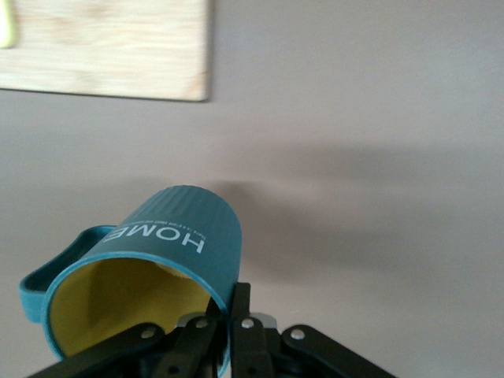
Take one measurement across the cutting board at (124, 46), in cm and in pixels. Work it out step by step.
Actual size ~ 15.3 cm
Edge pixels: (18, 43), (206, 50)
Apparent size = sqrt((206 - 18)**2 + (50 - 43)**2) = 188 px
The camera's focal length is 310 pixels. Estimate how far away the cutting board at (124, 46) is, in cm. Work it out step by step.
Distance = focal length * actual size / apparent size = 310 * 15.3 / 188 = 25.2 cm
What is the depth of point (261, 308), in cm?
31.1
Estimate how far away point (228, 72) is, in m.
0.25
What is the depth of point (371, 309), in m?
0.30
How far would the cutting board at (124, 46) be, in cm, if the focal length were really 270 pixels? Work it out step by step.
Distance = focal length * actual size / apparent size = 270 * 15.3 / 188 = 22.0 cm
